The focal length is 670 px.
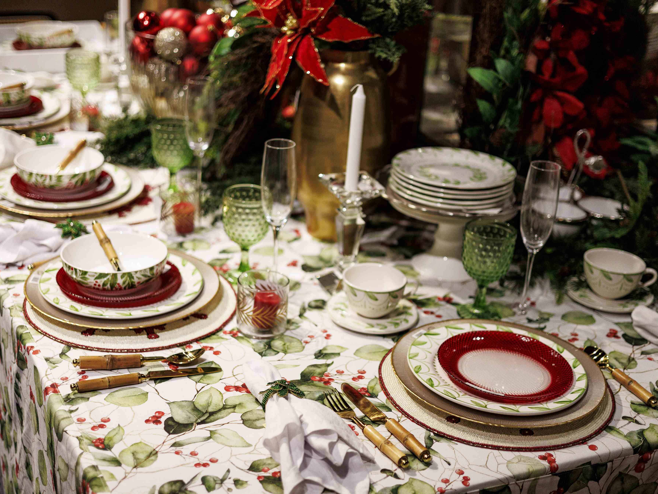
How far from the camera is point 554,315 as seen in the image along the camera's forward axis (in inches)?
50.7

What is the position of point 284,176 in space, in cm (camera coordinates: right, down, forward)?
(-8, -13, 125)

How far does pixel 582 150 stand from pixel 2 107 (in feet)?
5.21

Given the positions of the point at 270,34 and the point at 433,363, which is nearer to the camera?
the point at 433,363

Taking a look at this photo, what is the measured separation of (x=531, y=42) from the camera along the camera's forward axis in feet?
4.83

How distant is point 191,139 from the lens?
5.00ft

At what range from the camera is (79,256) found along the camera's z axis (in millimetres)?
1198

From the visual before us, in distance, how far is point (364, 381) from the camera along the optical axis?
105 cm

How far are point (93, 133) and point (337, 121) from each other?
2.87ft

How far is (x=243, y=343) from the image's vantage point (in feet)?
3.68

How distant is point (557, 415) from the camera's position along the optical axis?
3.14 ft

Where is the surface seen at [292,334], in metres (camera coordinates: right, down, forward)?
(-0.06, 0.15, 1.17)

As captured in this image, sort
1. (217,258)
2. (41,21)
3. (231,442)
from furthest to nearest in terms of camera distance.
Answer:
1. (41,21)
2. (217,258)
3. (231,442)

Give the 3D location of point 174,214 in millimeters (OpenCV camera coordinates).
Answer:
(-340, -72, 1469)

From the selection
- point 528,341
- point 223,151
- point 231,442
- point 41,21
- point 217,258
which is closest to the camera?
point 231,442

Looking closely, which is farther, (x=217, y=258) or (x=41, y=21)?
(x=41, y=21)

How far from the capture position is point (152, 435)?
89 cm

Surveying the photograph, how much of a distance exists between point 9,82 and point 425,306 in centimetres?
148

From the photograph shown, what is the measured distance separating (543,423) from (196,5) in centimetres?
180

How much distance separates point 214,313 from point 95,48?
1.89 meters

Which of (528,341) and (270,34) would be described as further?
(270,34)

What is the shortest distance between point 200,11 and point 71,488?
174cm

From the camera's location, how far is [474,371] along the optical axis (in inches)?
40.8
